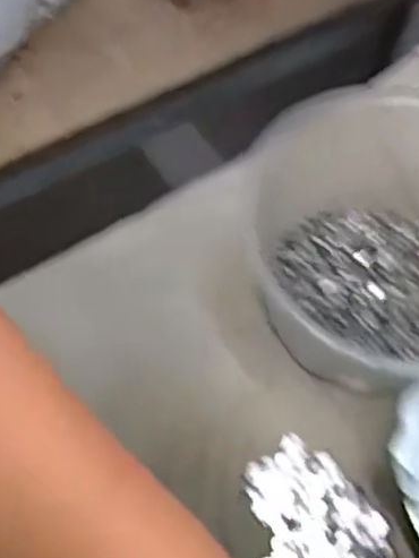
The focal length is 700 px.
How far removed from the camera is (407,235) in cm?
37.0

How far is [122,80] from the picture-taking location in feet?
1.300

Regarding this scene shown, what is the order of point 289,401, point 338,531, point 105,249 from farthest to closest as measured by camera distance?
point 105,249 > point 289,401 > point 338,531

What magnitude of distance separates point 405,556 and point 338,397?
77 millimetres

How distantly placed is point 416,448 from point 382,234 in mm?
116

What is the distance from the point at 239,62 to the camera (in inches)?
15.93

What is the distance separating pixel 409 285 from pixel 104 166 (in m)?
0.210

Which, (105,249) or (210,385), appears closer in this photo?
(210,385)

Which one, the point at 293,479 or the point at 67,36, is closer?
the point at 293,479

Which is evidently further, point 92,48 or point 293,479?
point 92,48

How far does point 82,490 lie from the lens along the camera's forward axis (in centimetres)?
18.6

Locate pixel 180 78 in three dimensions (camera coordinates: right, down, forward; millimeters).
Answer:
(-16, -110, 391)

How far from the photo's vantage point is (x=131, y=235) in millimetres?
380

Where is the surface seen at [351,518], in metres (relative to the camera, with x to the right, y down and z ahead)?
(0.062, 0.105, 0.305)

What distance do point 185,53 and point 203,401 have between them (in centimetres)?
19.6

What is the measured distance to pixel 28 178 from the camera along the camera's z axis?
390 mm

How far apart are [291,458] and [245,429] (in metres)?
0.025

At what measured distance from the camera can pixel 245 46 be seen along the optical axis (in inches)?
15.78

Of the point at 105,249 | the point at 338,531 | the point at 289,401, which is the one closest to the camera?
the point at 338,531

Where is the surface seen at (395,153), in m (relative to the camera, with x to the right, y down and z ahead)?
(0.093, -0.063, 0.363)

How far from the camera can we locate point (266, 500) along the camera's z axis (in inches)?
12.08

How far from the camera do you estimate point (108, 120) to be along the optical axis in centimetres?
37.6

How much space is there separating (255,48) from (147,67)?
0.061m
